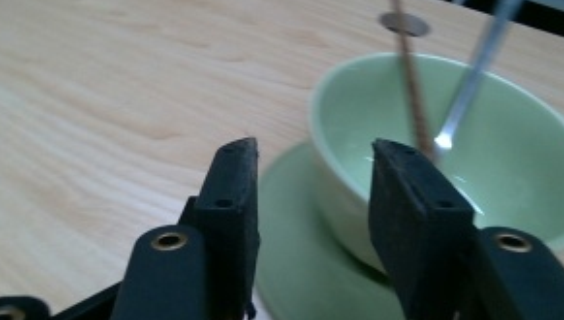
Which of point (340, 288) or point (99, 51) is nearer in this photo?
point (340, 288)

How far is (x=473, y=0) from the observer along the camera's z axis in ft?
5.702

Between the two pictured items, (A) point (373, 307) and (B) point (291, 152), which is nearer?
(A) point (373, 307)

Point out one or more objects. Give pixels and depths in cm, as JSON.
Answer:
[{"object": "bowl", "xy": [539, 152], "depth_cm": 19.8}, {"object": "spoon", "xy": [491, 45], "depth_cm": 21.6}, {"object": "chopstick", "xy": [407, 64], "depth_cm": 22.1}]

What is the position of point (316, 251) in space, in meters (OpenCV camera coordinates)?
(0.017, 0.044, 0.204)

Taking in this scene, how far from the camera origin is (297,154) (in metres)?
0.253

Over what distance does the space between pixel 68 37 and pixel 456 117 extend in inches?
11.27

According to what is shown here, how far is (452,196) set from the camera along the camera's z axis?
0.075 m

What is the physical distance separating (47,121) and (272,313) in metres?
0.181

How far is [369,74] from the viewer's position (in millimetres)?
215

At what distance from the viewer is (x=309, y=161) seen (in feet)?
0.818

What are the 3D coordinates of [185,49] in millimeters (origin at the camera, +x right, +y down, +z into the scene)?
(-76, -87, 330)

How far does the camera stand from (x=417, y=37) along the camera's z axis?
38.6 cm

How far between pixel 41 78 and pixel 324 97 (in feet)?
0.684

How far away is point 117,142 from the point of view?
249mm

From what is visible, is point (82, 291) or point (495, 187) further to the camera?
point (495, 187)

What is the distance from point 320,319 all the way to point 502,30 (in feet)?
0.561

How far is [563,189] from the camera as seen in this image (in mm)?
180
